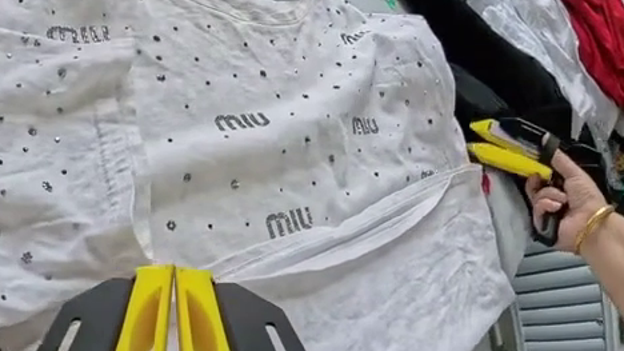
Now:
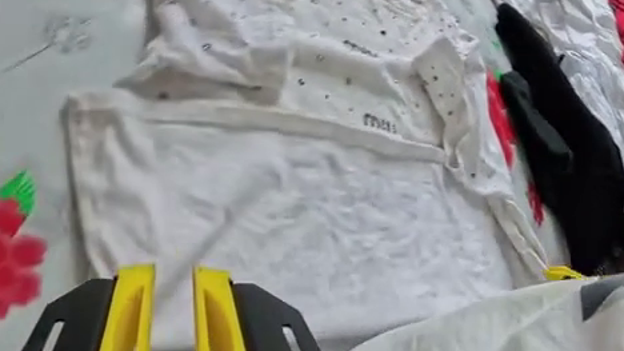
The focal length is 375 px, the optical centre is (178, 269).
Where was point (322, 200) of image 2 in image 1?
out of view
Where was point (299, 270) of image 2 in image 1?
out of view
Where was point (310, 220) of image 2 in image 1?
out of view
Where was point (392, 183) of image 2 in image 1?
[323, 291]
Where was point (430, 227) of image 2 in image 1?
[378, 311]
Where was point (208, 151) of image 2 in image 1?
out of view
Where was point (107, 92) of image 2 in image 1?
out of view
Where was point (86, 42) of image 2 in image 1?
out of view
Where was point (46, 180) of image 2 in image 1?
out of view
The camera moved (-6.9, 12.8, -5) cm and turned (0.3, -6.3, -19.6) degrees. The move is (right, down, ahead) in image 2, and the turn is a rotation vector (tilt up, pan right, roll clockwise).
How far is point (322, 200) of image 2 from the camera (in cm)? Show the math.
Same point in image 1: out of view, so can't triangulate
Depth by eye ≈ 26.4 cm
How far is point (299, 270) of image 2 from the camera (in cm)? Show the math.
Same point in image 1: out of view, so can't triangulate
Depth by eye ≈ 25.2 cm
